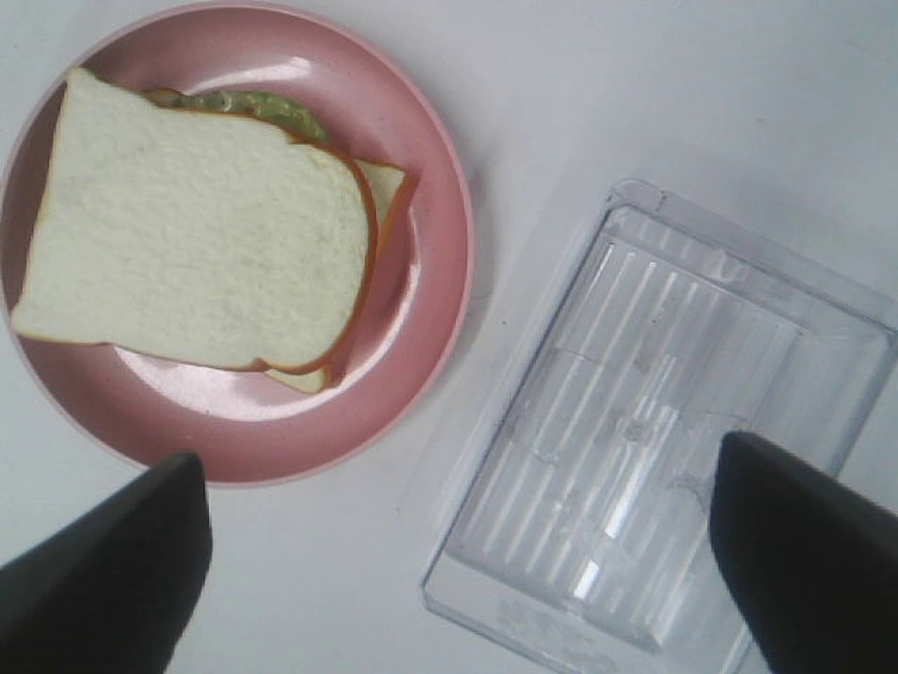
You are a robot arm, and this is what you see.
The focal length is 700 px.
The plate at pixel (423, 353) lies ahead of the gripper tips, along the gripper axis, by eighteen centimetres.
